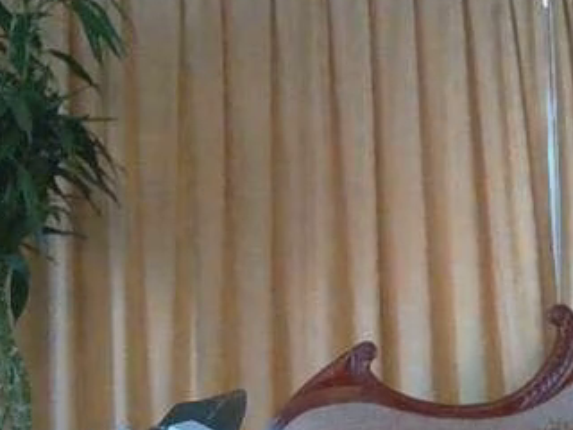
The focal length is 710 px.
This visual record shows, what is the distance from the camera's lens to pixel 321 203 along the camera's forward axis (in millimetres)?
2507

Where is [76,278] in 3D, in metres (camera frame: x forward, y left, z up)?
(2.560, 0.722, -0.224)

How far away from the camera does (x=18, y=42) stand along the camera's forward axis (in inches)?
79.67

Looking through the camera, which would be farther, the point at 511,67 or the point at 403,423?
the point at 511,67

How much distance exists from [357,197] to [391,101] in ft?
1.22

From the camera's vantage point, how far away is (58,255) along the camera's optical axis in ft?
8.42

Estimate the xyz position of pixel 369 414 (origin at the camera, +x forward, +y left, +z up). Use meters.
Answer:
(1.857, -0.224, -0.535)

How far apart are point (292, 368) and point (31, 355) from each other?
88.2 centimetres

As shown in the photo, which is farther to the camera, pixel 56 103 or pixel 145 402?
pixel 145 402

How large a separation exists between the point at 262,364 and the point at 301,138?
0.81 metres

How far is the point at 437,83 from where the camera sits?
251.5cm

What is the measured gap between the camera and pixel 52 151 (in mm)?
1949

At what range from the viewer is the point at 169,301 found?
2528 mm

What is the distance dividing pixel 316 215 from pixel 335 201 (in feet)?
0.28

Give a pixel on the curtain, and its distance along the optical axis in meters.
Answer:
(430, 160), 2.485 meters

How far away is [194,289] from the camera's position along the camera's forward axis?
8.280ft

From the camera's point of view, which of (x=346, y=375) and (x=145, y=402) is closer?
(x=346, y=375)

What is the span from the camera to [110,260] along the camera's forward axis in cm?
255.6
